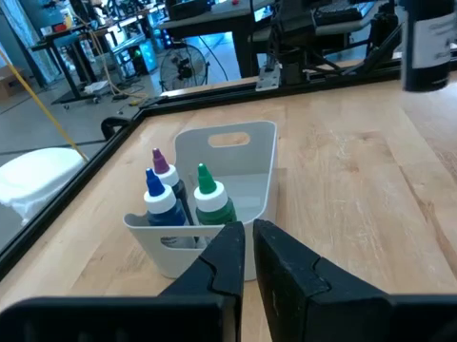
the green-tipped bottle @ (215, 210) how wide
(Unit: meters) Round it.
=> 0.03 m
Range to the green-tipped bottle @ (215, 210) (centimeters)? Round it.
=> 26 cm
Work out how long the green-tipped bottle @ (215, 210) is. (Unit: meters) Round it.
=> 0.05 m
